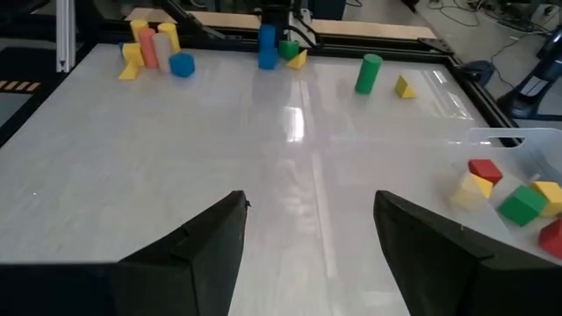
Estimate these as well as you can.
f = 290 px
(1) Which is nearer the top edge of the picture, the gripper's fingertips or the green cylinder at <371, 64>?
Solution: the green cylinder at <371, 64>
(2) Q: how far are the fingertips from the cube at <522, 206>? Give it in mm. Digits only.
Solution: 356
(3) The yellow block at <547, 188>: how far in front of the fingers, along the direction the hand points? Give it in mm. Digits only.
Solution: 214
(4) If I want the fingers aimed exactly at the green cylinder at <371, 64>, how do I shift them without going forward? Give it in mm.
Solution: right 141 and up 35
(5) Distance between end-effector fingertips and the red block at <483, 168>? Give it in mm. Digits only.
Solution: 351
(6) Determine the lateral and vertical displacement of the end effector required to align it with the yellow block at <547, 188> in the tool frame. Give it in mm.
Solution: right 313 and down 100
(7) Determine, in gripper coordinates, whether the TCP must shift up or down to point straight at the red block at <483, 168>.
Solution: down
